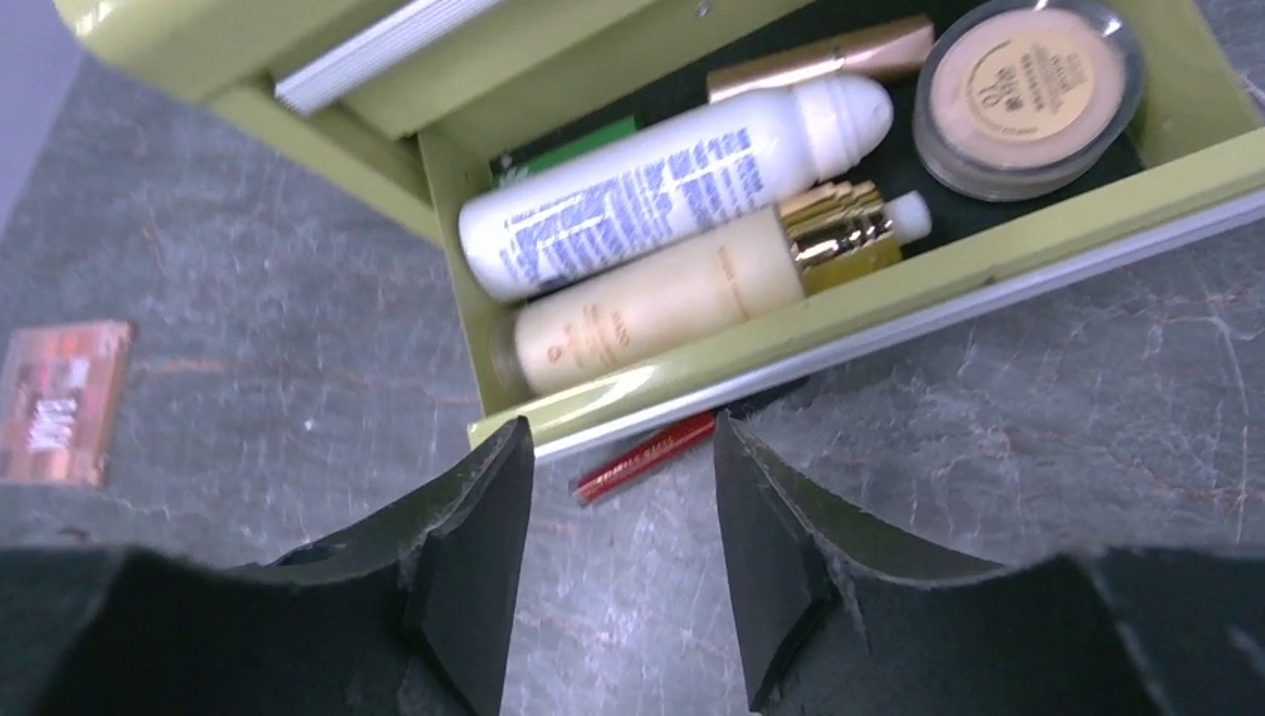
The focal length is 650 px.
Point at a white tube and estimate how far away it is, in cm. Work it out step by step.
Pixel: (672, 173)
Endpoints: (467, 261), (888, 94)
Size in the image = √((888 − 467)² + (261 − 94)²) = 453 px
Real size ≈ 15.7 cm
Distance from the camera = focal length × real size / size in the image = 650 × 15.7 / 453 = 22.5 cm
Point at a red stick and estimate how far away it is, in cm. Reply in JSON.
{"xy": [649, 452], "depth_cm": 25.3}
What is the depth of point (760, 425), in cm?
25.0
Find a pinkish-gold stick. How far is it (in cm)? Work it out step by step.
Pixel: (822, 57)
Endpoints: (709, 96), (935, 38)
Size in the image = √((935 − 709)² + (96 − 38)²) = 233 px
Real size ≈ 7.9 cm
Distance from the camera = focal length × real size / size in the image = 650 × 7.9 / 233 = 22.0 cm
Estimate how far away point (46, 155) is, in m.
0.488
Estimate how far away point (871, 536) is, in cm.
8.1
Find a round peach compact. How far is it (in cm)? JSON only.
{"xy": [1030, 90], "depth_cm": 20.0}
